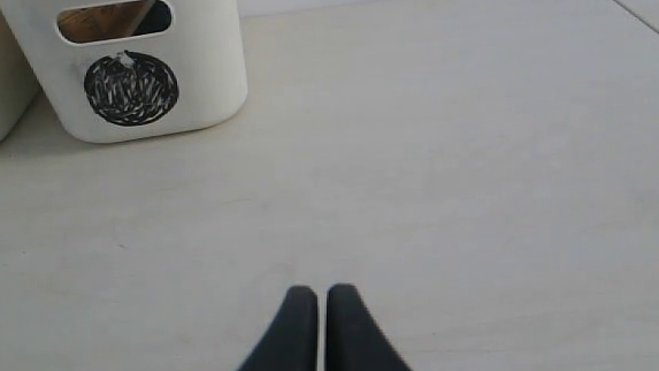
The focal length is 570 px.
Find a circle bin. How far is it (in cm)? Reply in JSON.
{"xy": [173, 81], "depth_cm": 43.6}
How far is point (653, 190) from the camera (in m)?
0.377
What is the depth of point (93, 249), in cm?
37.5
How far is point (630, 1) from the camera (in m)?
0.608
